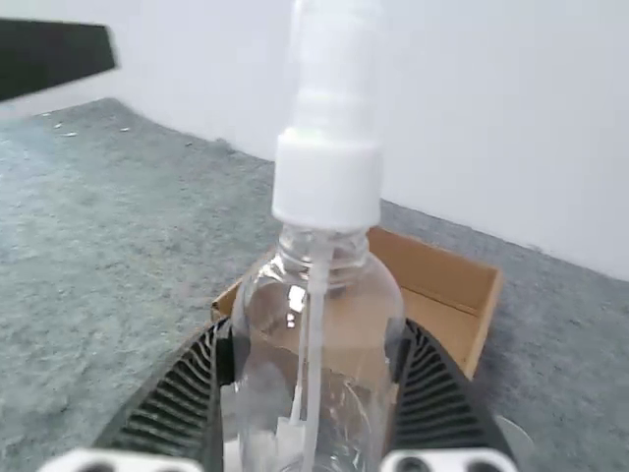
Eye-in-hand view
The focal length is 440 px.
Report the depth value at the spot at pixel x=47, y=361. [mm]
around 286mm

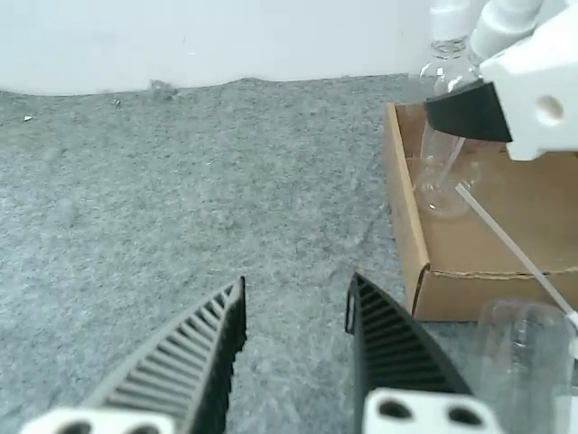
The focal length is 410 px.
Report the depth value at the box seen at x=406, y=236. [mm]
around 234mm

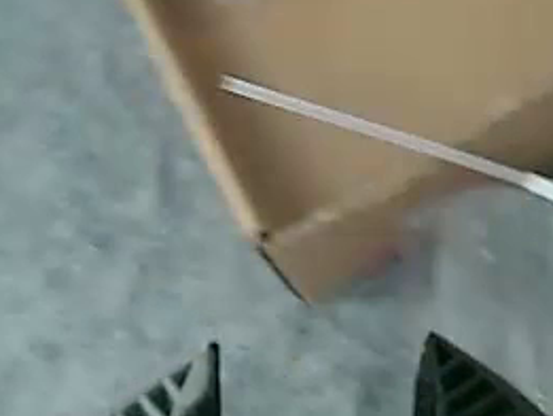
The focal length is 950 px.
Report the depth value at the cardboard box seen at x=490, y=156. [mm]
around 249mm

